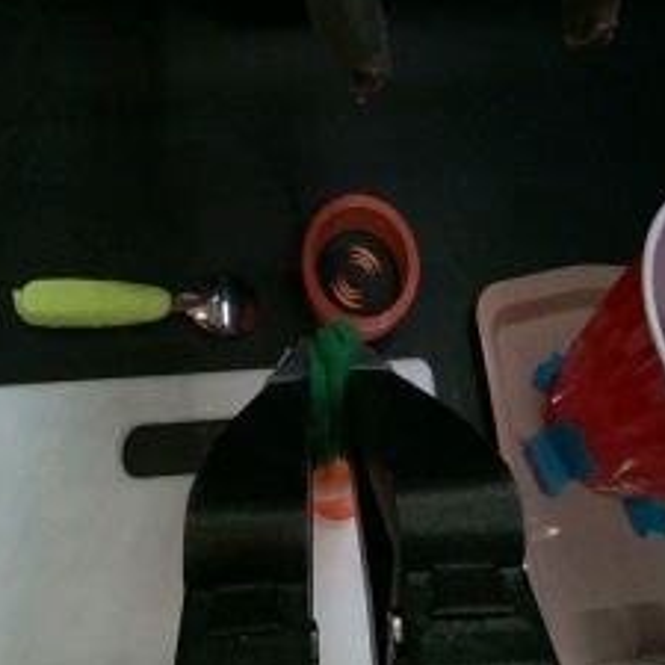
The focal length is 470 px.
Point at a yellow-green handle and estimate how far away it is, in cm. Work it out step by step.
Position in the image: (54, 302)
Edges: (16, 302), (169, 302)
Apparent span = 169 - 16 = 153 px
Real span ≈ 8.8 cm
Depth = focal length × real span / apparent span = 470 × 8.8 / 153 = 27.0 cm
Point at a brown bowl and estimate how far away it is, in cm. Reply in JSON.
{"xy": [373, 246], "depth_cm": 28.9}
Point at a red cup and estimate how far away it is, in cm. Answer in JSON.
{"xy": [619, 382], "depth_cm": 19.7}
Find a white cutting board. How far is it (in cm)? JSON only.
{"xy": [45, 560], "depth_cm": 23.4}
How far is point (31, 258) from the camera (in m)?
0.29
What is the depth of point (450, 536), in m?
0.07
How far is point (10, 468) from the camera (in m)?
0.25
